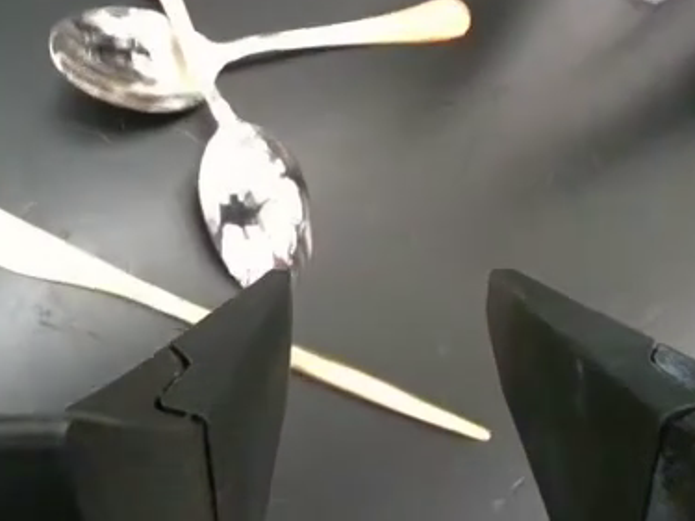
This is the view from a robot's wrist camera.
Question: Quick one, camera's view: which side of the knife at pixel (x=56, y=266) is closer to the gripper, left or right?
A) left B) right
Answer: B

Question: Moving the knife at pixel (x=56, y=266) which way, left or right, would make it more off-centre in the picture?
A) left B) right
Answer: A

